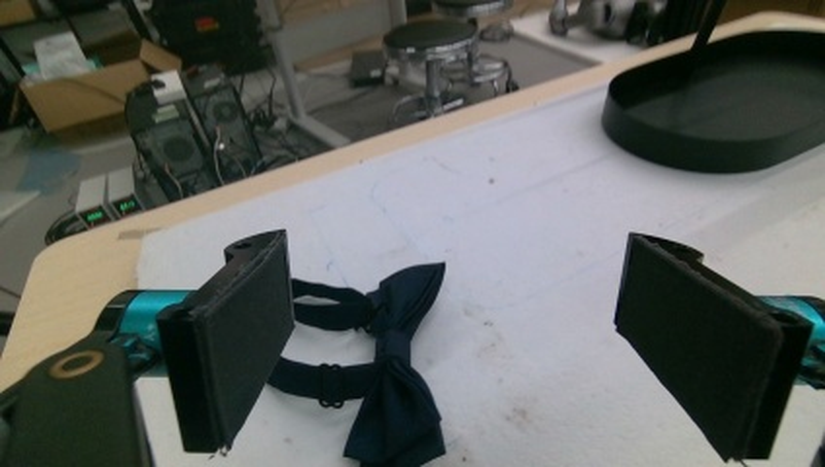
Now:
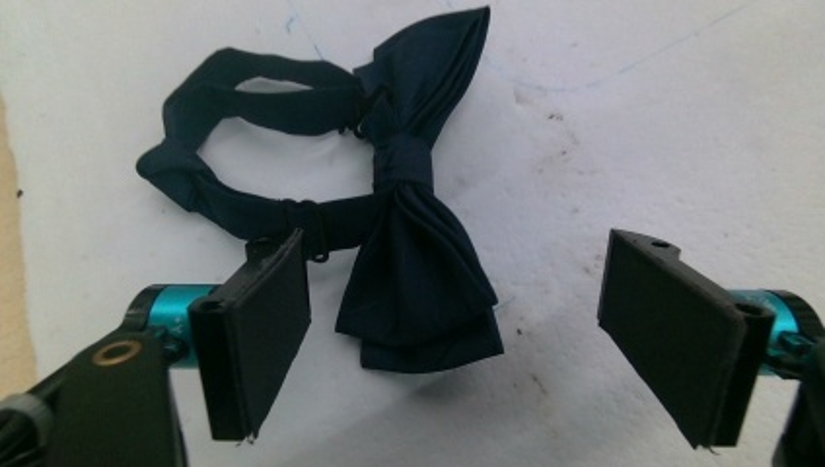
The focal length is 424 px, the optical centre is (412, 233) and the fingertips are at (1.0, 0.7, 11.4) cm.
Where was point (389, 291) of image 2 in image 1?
[380, 427]
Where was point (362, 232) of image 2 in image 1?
[366, 387]
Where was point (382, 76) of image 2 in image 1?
[383, 297]
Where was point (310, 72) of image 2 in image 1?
[340, 294]
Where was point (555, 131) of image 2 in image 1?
[488, 332]
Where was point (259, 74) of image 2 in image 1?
[308, 294]
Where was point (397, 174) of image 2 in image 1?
[389, 352]
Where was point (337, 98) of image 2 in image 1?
[356, 309]
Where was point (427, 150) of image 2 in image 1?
[407, 339]
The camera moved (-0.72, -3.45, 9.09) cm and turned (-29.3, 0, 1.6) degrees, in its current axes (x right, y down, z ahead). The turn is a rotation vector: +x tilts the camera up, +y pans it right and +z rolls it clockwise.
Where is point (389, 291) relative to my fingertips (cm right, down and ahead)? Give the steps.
Match in image 1: (380, 427)
Lens distortion: small
Corrected for the turn = (380, 427) rotated by (29.3, 0, -1.6) degrees = (385, 199)
Disparity in y = 199 - 291 = -92 px
Pixels from centre = 199 - 233 = -34 px
Depth = (focal length * move down - pixels from centre * move ahead) / disparity = (424 * (-3.45) - (-34) * 9.09) / (-92) = (-1462.8 - (-309.06)) / (-92) = -1153.74 / (-92) = 12.5 cm
Right of the camera = (x - centre x) * depth / focal length = (389 - 412) * 12.5 / 424 = -0.7 cm
Down from the camera = (y - centre y) * depth / focal length = (291 - 233) * 12.5 / 424 = 1.7 cm
From the fingertips = (right, down, depth) - fingertips = (-0.7, 1.7, 12.5) - (1.0, 0.7, 11.4) = (-1.7, 1.0, 1.1) cm
Between the fingers? maybe
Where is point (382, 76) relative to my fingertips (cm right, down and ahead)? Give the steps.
Match in image 1: (383, 297)
Lens distortion: small
Corrected for the turn = (383, 297) rotated by (29.3, 0, -1.6) degrees = (380, 74)
Disparity in x = 380 - 382 = -2 px, too small to triangulate
Estimated depth ~ 14.4 cm
Right of the camera = (x - centre x) * depth / focal length = (382 - 412) * 14.4 / 424 = -1.0 cm
Down from the camera = (y - centre y) * depth / focal length = (76 - 233) * 14.4 / 424 = -5.3 cm
From the fingertips = (right, down, depth) - fingertips = (-1.0, -5.3, 14.4) - (1.0, 0.7, 11.4) = (-2.0, -6.0, 3.0) cm
Between the fingers? no
